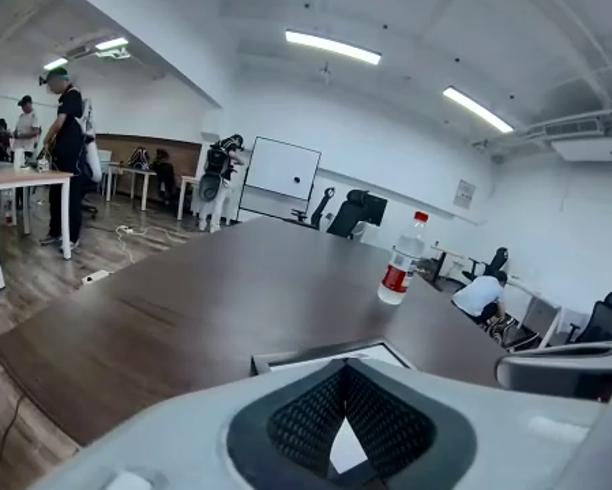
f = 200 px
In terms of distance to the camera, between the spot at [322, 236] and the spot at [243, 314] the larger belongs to the spot at [322, 236].
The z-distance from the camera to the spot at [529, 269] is 2.17 meters.
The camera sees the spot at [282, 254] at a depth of 0.63 meters.
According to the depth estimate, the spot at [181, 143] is 3.79 meters from the camera.
